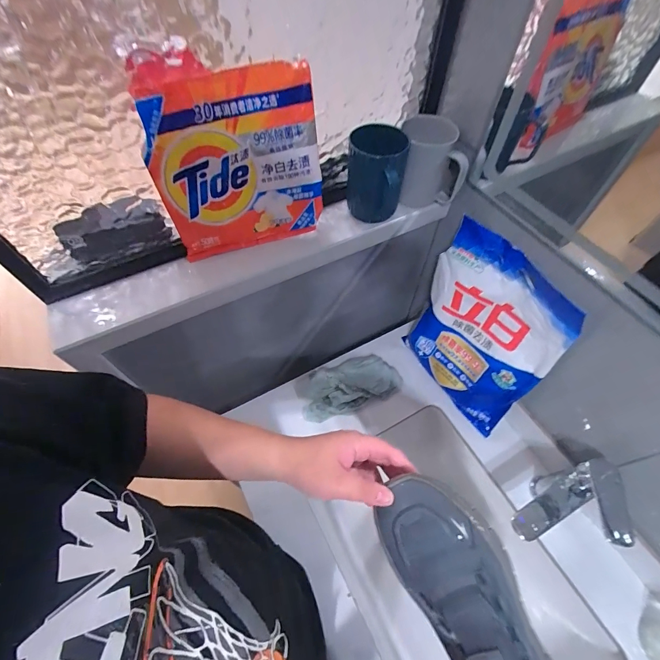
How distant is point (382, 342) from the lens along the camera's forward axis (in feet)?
2.41

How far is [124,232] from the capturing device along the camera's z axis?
0.42m

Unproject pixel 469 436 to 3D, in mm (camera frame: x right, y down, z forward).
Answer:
(260, 198, 641)

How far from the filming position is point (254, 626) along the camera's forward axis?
0.946ft

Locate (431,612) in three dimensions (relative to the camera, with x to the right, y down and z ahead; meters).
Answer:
(0.090, 0.250, 0.305)

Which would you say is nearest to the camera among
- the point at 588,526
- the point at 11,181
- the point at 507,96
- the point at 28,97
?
the point at 28,97

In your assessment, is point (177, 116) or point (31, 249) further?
point (31, 249)

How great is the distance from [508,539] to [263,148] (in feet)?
2.43

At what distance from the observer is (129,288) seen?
1.484 feet

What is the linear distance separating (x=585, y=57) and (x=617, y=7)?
59 mm

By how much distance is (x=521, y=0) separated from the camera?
16.16 inches

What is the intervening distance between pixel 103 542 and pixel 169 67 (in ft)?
1.28

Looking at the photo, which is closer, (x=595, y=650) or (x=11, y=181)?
(x=11, y=181)

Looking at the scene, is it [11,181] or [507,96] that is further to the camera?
[507,96]

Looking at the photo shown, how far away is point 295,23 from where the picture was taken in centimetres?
34.3

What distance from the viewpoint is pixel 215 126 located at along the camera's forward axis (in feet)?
1.21

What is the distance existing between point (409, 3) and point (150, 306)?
46.3 cm

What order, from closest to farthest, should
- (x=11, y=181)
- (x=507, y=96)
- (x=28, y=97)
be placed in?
1. (x=28, y=97)
2. (x=11, y=181)
3. (x=507, y=96)

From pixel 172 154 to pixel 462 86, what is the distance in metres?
0.40

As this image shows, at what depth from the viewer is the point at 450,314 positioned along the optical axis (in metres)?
0.60

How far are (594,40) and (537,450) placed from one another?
0.66 meters

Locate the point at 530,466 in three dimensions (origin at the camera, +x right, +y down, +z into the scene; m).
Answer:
(0.350, 0.240, 0.603)

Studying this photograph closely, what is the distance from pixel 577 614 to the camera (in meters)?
0.54
